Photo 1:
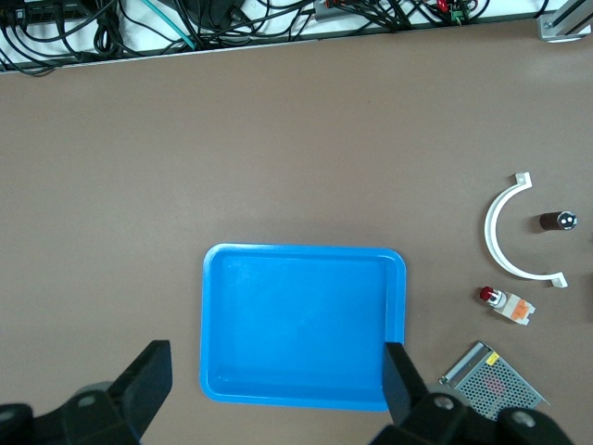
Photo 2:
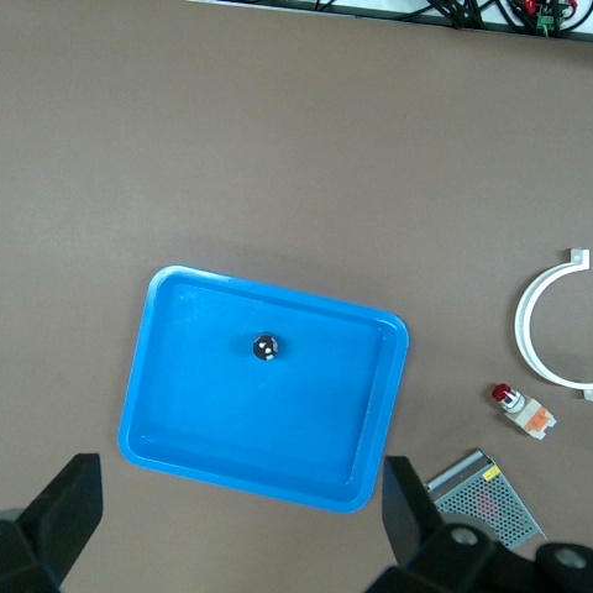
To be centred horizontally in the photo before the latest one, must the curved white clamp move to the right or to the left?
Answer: Left
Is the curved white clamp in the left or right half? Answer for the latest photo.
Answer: Right
